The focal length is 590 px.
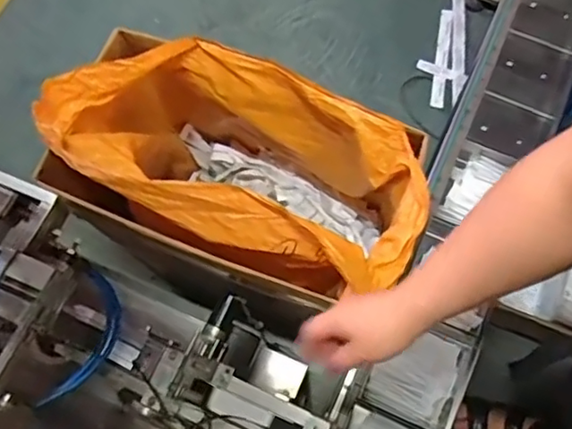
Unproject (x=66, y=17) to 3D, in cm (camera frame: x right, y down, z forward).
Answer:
(-60.0, -54.1, 164.9)

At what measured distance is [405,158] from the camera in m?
0.754

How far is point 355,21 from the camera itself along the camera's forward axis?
1565mm

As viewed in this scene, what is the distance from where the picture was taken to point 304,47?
1503 mm

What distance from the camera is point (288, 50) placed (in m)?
1.509

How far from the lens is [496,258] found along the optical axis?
430 millimetres

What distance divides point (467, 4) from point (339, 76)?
40.3 centimetres

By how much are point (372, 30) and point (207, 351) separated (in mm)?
1032

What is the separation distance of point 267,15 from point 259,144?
0.630m

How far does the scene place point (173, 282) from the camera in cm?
131.5

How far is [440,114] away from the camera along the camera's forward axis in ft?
4.709

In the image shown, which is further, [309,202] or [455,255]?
[309,202]

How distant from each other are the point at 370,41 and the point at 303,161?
0.774 meters

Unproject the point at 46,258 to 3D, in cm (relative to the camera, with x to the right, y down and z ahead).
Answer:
(-29.2, 5.3, 74.7)

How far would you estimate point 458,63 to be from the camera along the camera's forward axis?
1.445 metres

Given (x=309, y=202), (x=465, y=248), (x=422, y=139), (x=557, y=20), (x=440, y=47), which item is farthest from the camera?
(x=440, y=47)

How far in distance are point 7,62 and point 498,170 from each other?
1.292 metres

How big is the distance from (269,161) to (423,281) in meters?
0.612

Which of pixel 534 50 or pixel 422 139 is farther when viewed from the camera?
pixel 534 50

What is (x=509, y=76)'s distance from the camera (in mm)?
1061

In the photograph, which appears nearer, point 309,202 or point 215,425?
point 215,425

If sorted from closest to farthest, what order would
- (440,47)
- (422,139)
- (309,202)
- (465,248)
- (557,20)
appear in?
(465,248)
(422,139)
(309,202)
(557,20)
(440,47)

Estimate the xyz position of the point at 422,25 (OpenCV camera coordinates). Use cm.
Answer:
(37.3, -51.7, 157.8)
